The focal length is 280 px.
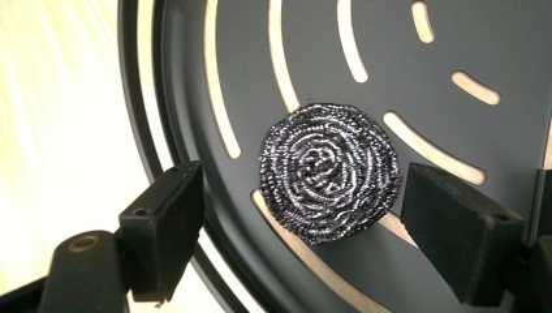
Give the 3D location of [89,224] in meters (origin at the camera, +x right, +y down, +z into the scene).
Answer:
(-0.110, 0.041, 0.166)

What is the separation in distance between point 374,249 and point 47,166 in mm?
200

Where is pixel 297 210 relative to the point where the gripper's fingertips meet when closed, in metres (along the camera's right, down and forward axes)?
(0.000, 0.014, -0.004)

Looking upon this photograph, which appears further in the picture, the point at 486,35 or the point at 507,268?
the point at 486,35

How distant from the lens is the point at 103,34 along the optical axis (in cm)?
18.5

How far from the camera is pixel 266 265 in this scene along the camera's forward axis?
14.5 cm

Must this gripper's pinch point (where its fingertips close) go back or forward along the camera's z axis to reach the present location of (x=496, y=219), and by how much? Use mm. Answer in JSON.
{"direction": "back", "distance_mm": 50}

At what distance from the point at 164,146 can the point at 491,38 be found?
18.6 centimetres

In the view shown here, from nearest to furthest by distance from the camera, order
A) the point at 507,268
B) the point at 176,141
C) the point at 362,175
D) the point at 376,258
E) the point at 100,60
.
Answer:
the point at 507,268, the point at 362,175, the point at 376,258, the point at 176,141, the point at 100,60

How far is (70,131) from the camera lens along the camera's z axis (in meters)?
0.178

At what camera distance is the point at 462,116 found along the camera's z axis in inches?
5.64

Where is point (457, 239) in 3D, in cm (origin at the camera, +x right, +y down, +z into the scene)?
(4.7, 2.1, 7.2)

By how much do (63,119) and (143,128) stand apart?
0.091 metres

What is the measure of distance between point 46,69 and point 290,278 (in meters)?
0.206

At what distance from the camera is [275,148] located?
11.6 cm

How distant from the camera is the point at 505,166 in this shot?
136mm

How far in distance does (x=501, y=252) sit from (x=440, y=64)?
0.117 m

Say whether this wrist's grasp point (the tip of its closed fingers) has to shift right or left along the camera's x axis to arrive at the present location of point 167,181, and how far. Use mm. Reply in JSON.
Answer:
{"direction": "left", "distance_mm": 41}

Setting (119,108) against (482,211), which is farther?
(119,108)

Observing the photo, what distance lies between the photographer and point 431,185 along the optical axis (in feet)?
0.274

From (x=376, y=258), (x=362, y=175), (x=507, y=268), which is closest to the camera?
(x=507, y=268)

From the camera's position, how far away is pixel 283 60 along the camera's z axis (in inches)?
6.40

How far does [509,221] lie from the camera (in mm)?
62

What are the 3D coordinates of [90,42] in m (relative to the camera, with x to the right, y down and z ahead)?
(-0.123, -0.075, 0.186)

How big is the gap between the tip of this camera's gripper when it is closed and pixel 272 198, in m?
0.015

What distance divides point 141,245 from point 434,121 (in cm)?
14.3
